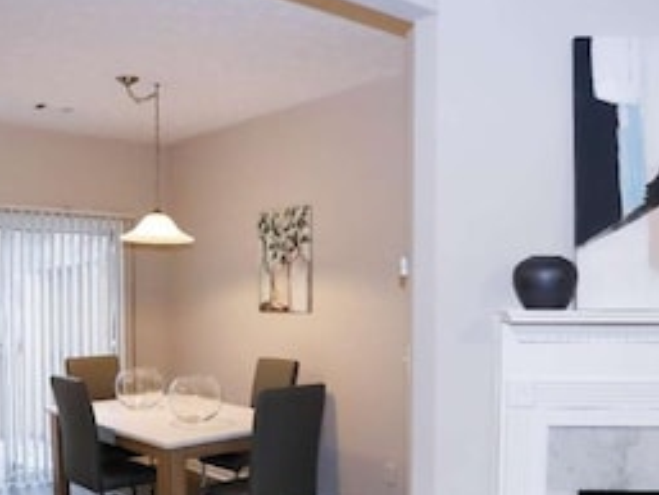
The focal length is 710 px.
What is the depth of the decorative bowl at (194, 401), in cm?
408.6
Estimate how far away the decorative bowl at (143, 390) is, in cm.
436.9
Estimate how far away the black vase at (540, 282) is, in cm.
220.3
